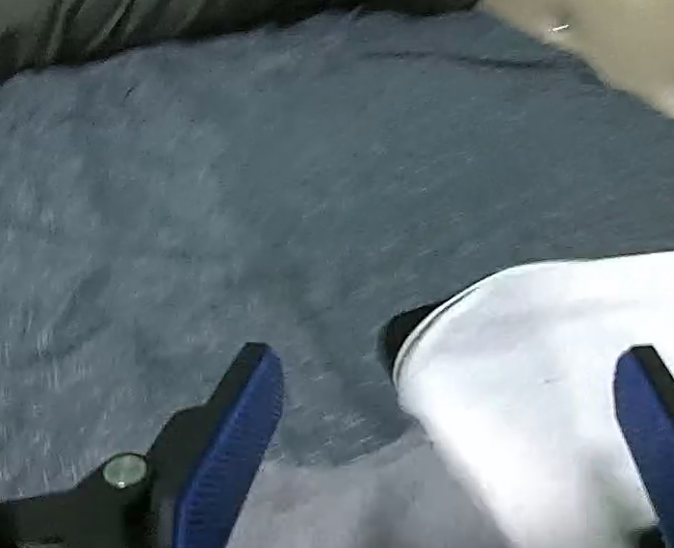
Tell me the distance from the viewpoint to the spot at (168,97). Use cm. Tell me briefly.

The distance from the camera to the spot at (168,97) is 56.6 cm.

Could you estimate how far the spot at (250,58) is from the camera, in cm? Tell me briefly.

The depth of the spot at (250,58) is 62.6 cm.

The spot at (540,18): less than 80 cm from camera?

yes

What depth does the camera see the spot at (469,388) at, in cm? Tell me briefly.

The spot at (469,388) has a depth from the camera of 21.9 cm.

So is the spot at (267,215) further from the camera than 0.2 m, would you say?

yes

